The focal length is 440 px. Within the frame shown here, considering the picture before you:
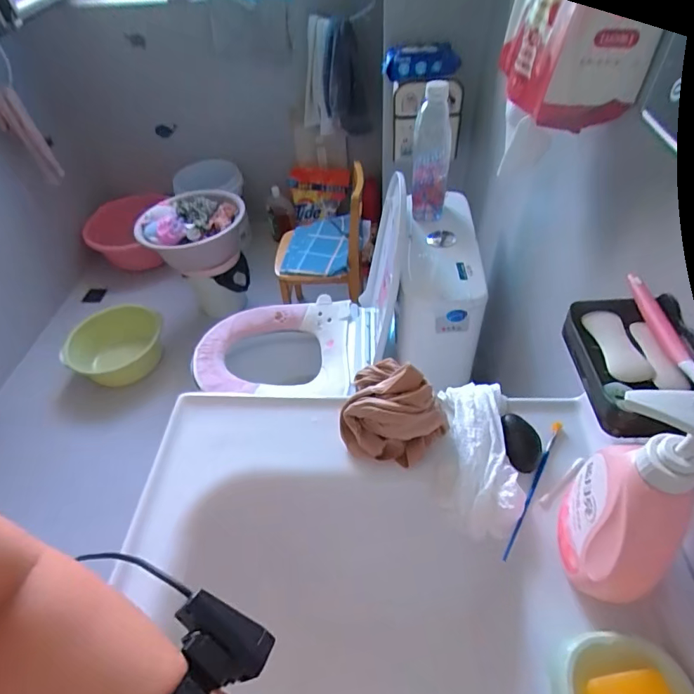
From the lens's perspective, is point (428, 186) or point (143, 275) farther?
point (143, 275)

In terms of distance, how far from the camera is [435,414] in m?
0.442

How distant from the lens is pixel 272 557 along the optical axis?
45.4 centimetres

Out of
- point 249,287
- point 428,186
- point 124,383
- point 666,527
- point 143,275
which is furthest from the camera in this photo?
point 143,275

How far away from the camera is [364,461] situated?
0.468 meters

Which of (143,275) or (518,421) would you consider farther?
(143,275)

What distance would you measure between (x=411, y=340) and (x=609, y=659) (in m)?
0.588

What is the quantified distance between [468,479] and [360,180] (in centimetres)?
115.5

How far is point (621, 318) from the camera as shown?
1.322ft

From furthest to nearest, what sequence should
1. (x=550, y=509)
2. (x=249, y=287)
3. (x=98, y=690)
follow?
(x=249, y=287) → (x=550, y=509) → (x=98, y=690)

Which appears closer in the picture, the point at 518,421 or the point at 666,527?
the point at 666,527

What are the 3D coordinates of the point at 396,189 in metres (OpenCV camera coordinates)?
(0.106, -0.337, 0.934)

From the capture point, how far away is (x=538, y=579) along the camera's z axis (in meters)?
0.396

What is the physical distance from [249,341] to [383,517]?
0.943 meters

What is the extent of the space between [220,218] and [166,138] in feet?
3.344

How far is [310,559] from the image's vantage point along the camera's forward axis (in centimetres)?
45.1

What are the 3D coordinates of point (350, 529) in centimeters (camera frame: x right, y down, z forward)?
(0.4, 18.9, 45.2)

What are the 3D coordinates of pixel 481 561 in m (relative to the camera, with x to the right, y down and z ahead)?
(0.129, 0.206, 0.419)

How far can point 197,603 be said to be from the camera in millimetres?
306

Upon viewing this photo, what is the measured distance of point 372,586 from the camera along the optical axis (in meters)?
0.441

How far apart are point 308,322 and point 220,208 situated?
736mm

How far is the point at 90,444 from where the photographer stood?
166.8cm

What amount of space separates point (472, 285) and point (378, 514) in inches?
19.00
